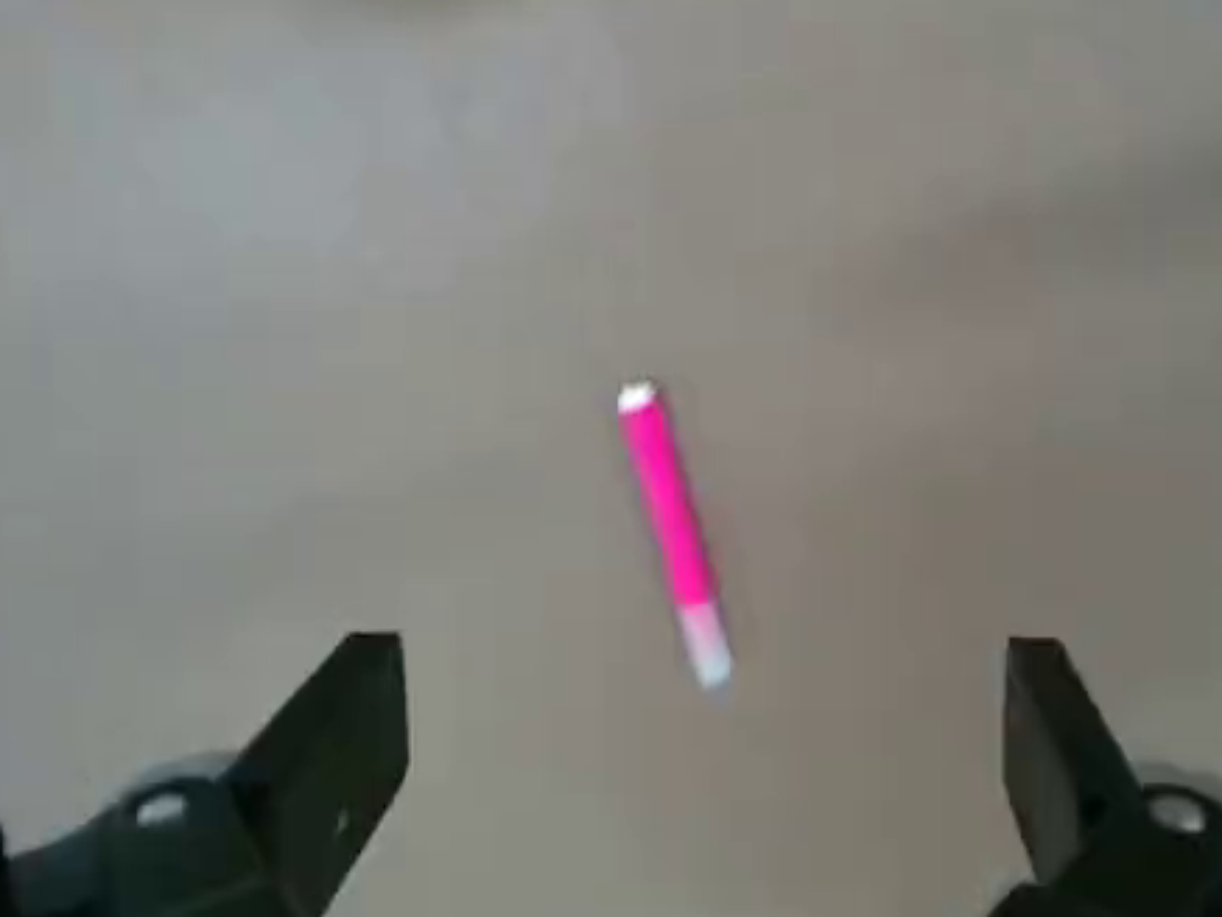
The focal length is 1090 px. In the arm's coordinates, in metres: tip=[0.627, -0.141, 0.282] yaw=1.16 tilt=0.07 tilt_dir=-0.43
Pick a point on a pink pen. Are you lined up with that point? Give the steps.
Pink pen: at (675, 529)
Spot straight below the gripper: (760, 296)
Error right in the picture ≈ -0.036 m
Error up in the picture ≈ -0.096 m
Picture right, in the arm's axes = (cos(yaw), sin(yaw)) = (cos(1.16), sin(1.16)) = (0.399, 0.917)
Picture up, in the arm's axes = (-sin(yaw), cos(yaw)) = (-0.917, 0.399)
Move = error right × picture right + error up × picture up = -0.036 × (0.399, 0.917) + (-0.096) × (-0.917, 0.399) = (0.074, -0.071) m
Target = tip + move = (0.627, -0.141) + (0.074, -0.071) = (0.701, -0.212) m
Distance to move = √(0.074² + (-0.071)²) = 0.103 m
Lined up (within 0.02 m)? 0.103 ≥ 0.02, so no
